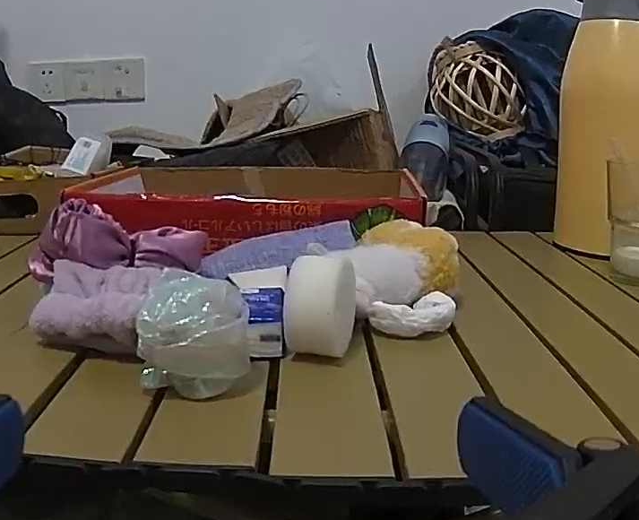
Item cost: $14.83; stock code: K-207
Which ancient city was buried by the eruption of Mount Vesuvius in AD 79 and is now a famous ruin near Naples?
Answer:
Pompeii
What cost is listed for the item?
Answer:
$14.83
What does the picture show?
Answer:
It shows a slatted tan table with a cluster of soft and small items in front of a red box, with more clutter along a white wall behind.
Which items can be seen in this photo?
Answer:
Slatted table, red box, white roll, purple fabric items, plush toy, yellow flask, woven ball, wall sockets
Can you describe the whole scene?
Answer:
A tan slatted table holds a group of items, including purple fabric pieces, a shiny translucent bundle, a white roll and a yellow and white plush. Behind them are a red cardboard box, bags and a woven ball against a pale wall with sockets. Blue gripper tips show at the lower edges of the view.
What's the distance to the wooden slat table located at (510, 333) from the camera position?
Answer:
44.6cm
